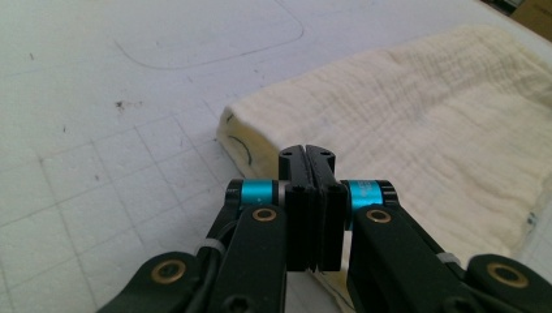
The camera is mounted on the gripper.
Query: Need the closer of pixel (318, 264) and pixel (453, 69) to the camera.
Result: Pixel (318, 264).
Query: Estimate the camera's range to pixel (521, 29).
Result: 383 mm.
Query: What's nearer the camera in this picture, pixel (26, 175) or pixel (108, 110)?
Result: Pixel (26, 175).
